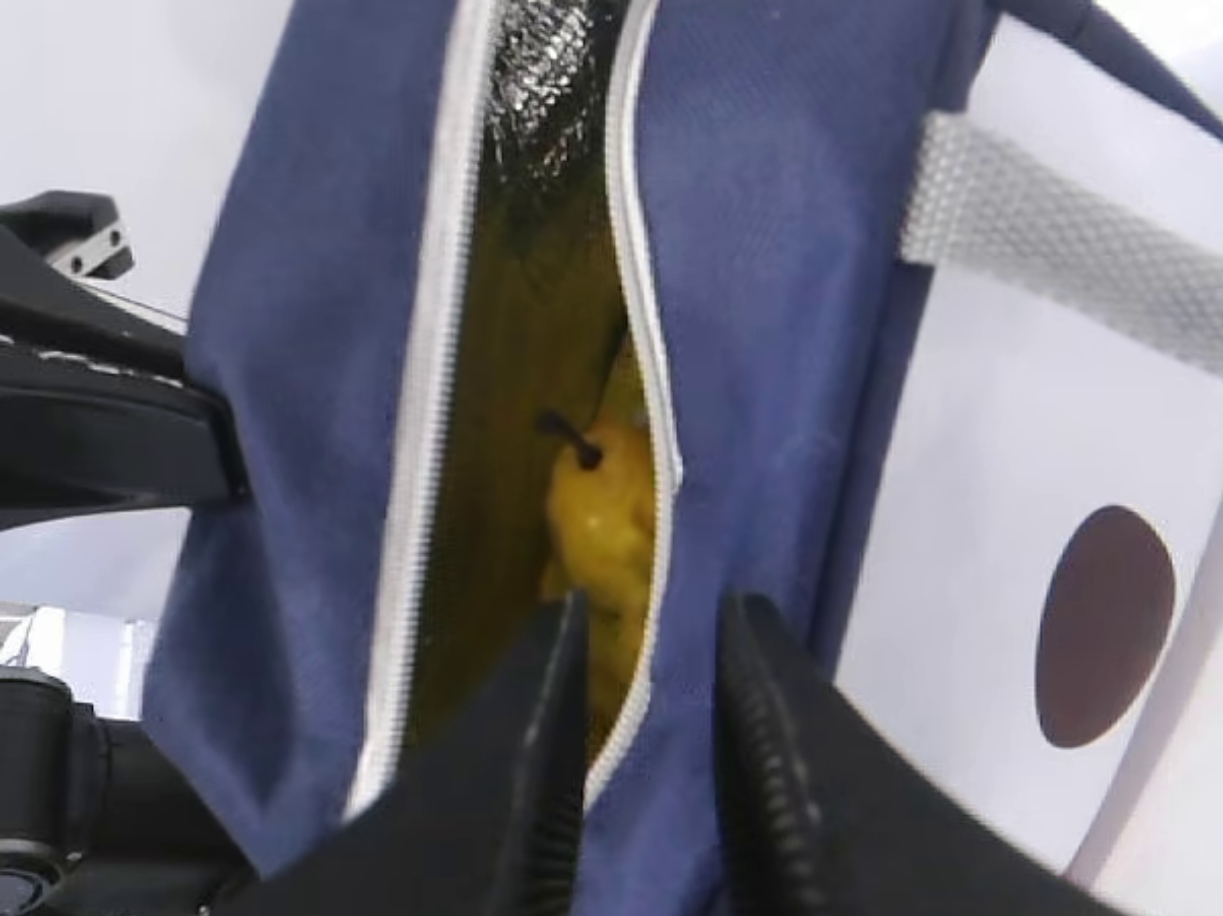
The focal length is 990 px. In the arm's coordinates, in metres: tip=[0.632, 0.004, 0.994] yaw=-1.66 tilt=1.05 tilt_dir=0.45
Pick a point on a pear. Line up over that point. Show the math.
Pear: pixel (606, 508)
Where the gripper would land: (987, 737)
Error right in the image ~ -0.052 m
Error up in the image ~ 0.046 m
Image right, in the arm's axes = (cos(yaw), sin(yaw)) = (cos(-1.66), sin(-1.66)) = (-0.089, -0.996)
Image up, in the arm's axes = (-sin(yaw), cos(yaw)) = (0.996, -0.089)
Move = error right * image right + error up * image up = -0.052 * (-0.089, -0.996) + 0.046 * (0.996, -0.089) = (0.050, 0.048) m
New position = tip + move = (0.632, 0.004) + (0.050, 0.048) = (0.682, 0.052) m
Length of the move = sqrt(0.050**2 + 0.048**2) = 0.069 m
Lined up before the move (within 0.02 m)? 0.069 >= 0.02, so no
